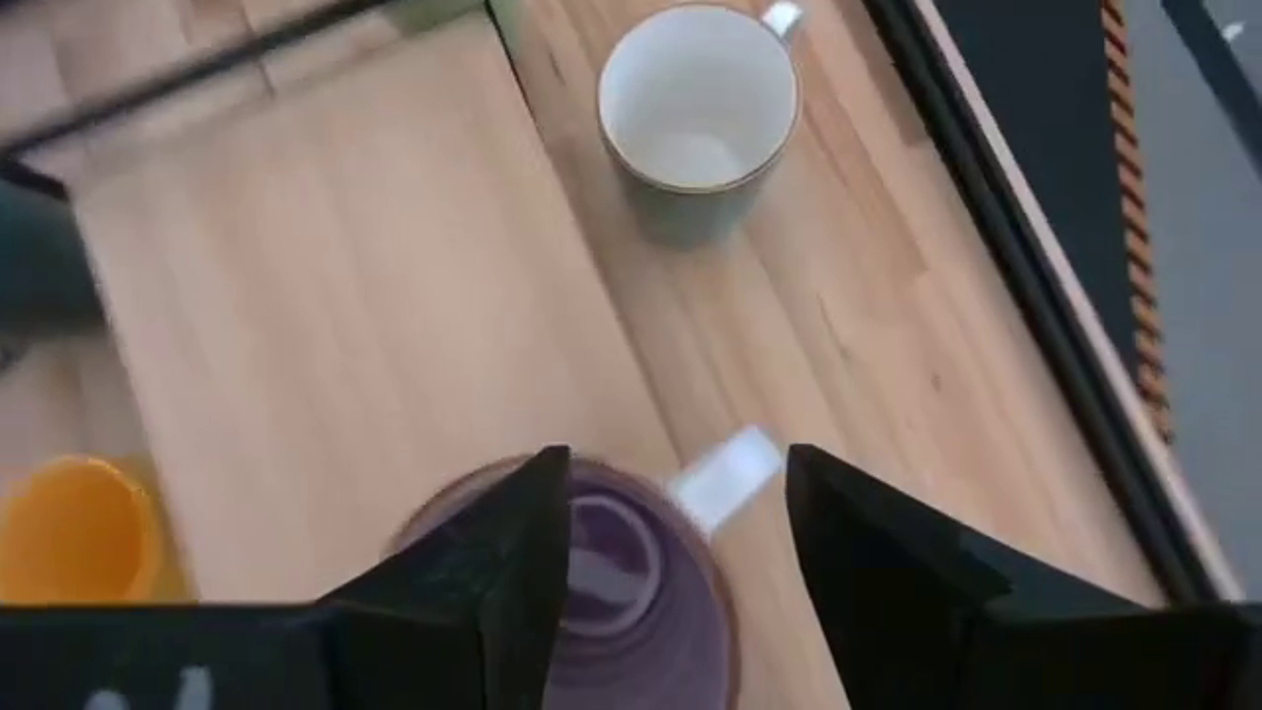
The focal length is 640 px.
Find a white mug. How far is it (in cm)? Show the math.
Position in the image: (699, 99)
Opposite edges: (600, 123), (793, 123)
Apparent size = 793 - 600 = 193 px
True size ≈ 8.7 cm
Depth = focal length * true size / apparent size = 640 * 8.7 / 193 = 28.8 cm
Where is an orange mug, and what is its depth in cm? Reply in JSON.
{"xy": [85, 541], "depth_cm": 34.9}
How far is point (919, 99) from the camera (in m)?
0.404
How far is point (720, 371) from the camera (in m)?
0.393
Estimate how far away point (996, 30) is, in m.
1.296
